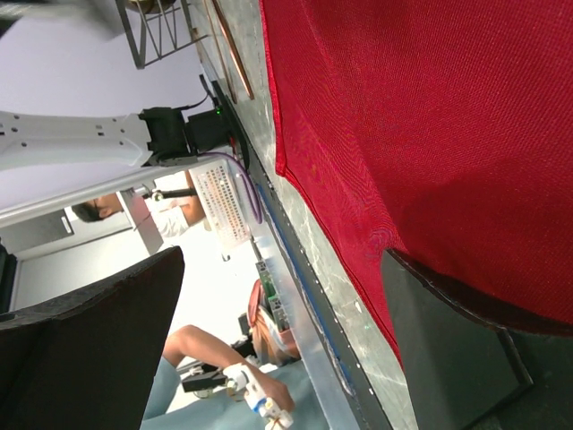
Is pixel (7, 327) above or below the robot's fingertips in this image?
Pixel (7, 327) appears below the robot's fingertips in the image.
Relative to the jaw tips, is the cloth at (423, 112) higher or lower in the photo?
In the photo, the cloth at (423, 112) appears higher than the jaw tips.
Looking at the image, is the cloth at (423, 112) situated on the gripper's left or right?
The cloth at (423, 112) is positioned to the gripper's right.
